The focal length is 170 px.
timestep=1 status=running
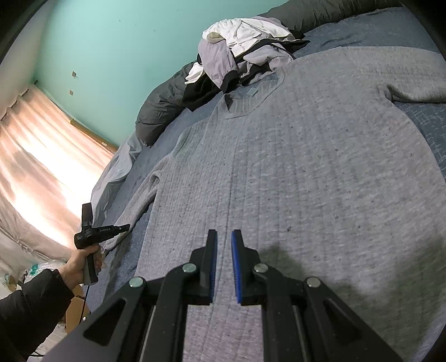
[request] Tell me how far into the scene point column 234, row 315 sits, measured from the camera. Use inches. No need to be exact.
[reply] 5 in
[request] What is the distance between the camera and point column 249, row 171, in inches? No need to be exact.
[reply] 8 in
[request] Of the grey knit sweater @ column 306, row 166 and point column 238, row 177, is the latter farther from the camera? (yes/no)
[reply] Yes
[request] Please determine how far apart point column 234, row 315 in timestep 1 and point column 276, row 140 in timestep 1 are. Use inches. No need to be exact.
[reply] 8 in
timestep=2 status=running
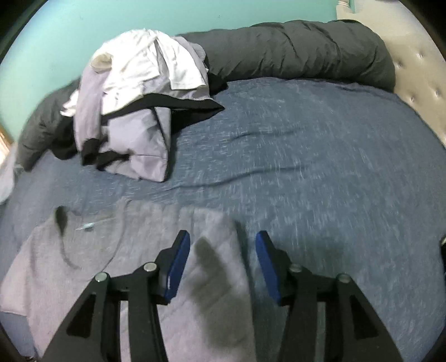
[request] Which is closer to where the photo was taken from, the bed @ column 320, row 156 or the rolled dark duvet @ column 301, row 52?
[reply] The bed
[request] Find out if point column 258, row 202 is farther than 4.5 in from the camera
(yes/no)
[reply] Yes
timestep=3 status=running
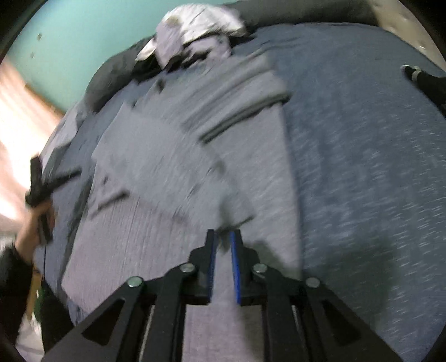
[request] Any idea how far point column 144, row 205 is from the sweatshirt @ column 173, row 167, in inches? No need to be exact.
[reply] 3 in
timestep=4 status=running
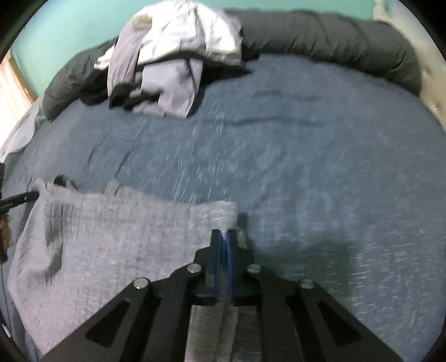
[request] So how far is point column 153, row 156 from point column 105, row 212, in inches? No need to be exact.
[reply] 4 in
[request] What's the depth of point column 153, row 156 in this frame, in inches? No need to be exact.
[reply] 8 in
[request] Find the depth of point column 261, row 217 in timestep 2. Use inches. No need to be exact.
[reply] 7 in
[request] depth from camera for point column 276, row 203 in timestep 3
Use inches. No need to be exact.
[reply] 6 in
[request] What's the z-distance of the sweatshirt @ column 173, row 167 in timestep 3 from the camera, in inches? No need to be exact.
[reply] 8 in
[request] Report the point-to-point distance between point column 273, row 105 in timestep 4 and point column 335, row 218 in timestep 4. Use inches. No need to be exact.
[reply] 8 in
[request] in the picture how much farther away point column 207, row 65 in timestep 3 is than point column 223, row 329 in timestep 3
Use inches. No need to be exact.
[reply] 10 in
